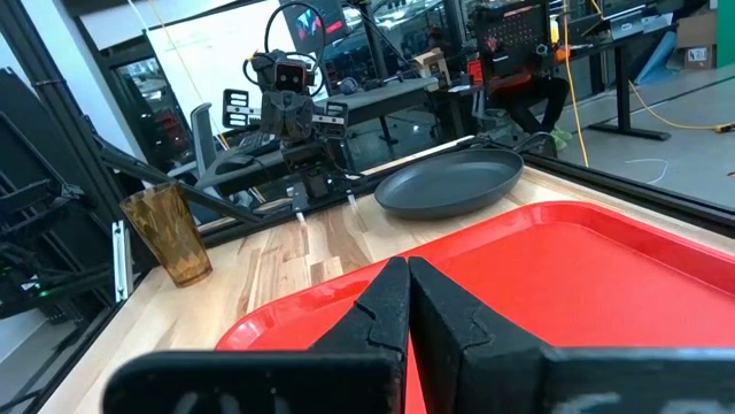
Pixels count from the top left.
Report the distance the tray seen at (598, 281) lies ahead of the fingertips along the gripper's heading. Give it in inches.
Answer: approximately 8.2 inches
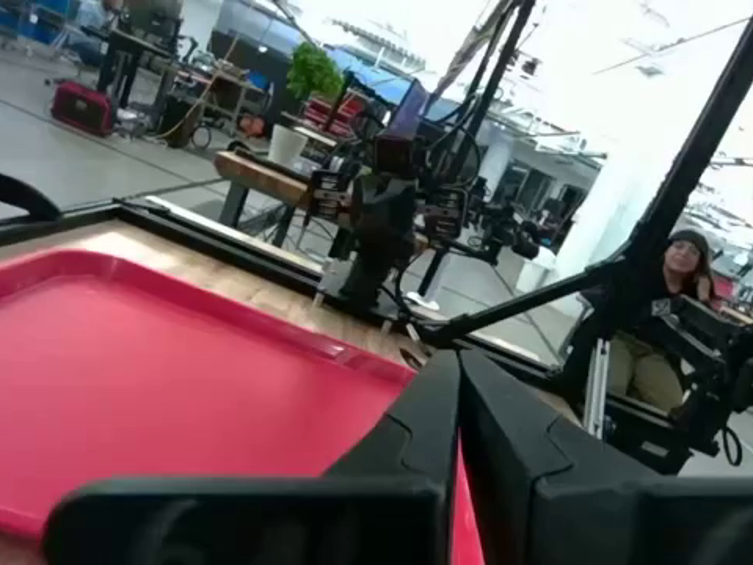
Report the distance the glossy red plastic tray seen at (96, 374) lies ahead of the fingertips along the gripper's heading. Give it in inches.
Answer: approximately 10.0 inches
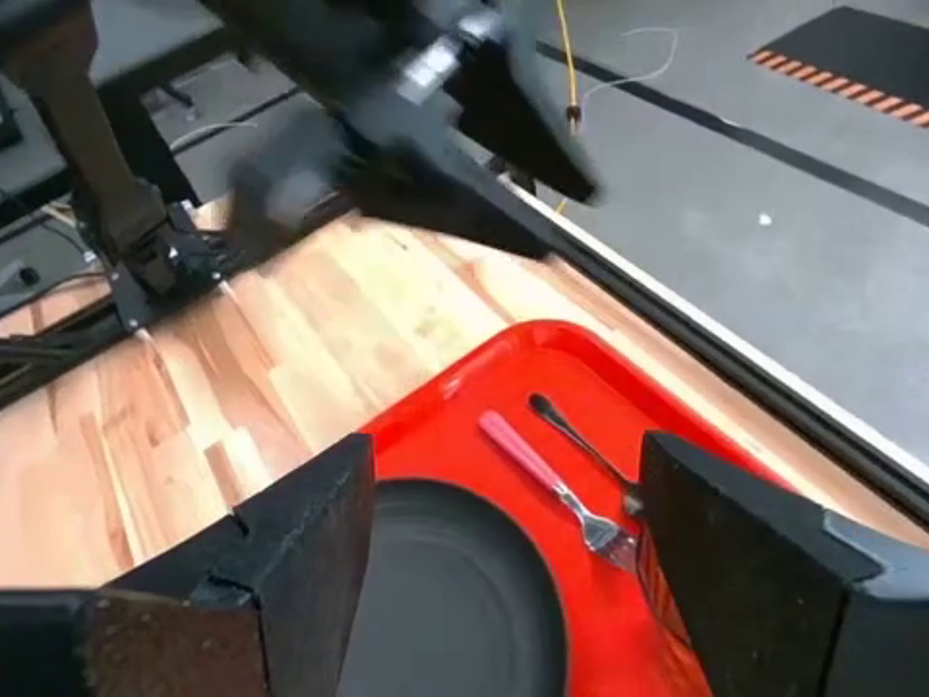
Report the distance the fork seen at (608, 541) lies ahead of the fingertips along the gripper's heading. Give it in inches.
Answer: approximately 11.4 inches
